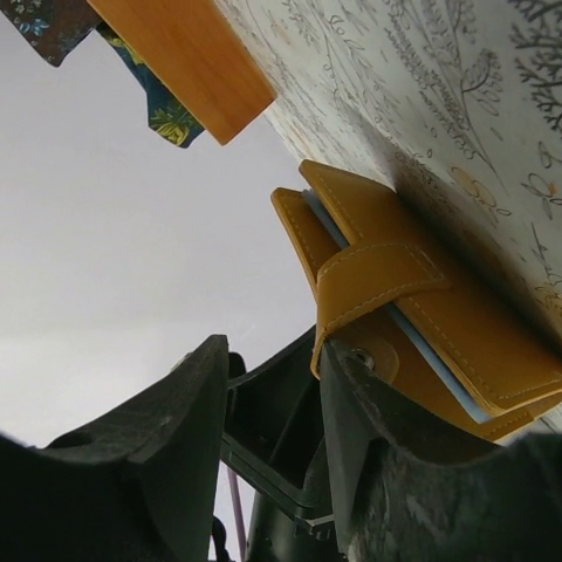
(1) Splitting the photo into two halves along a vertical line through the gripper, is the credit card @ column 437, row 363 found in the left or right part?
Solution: Right
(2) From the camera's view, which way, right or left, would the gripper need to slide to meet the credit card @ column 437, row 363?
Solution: Right
